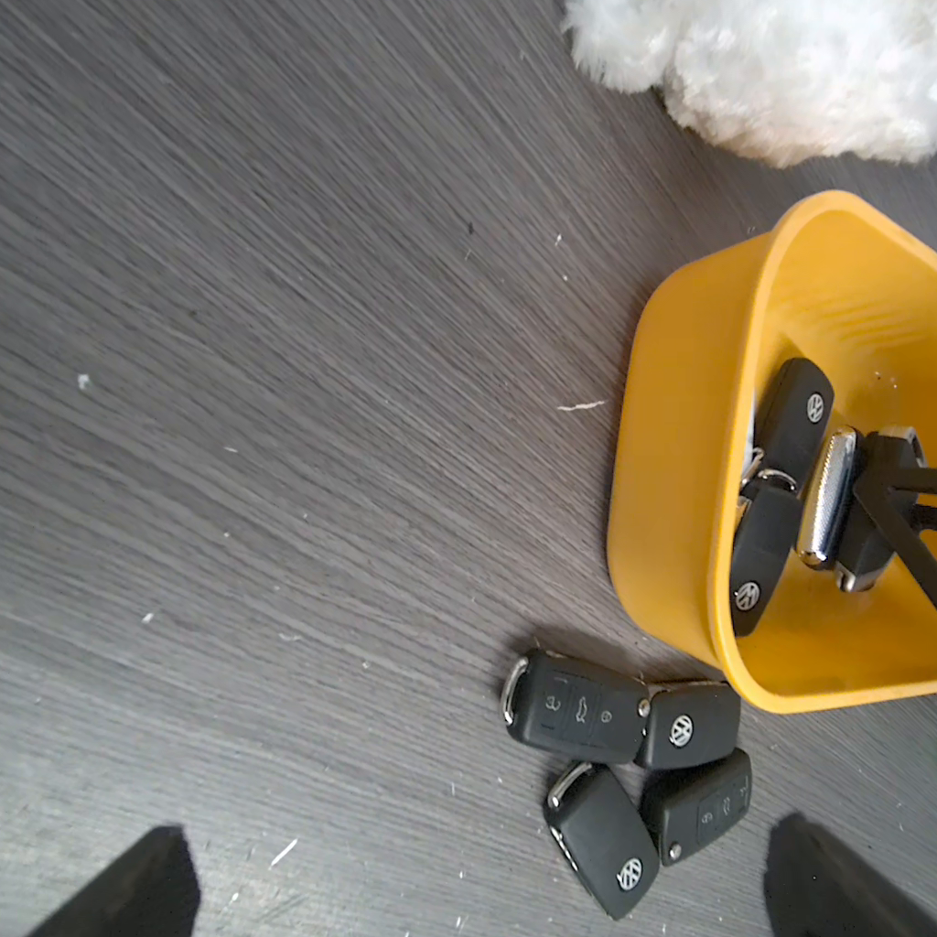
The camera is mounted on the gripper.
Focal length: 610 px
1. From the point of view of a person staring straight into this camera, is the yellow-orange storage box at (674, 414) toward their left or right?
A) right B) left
B
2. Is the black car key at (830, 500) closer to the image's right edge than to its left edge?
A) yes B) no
A
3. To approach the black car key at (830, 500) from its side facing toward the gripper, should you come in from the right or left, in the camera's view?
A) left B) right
A
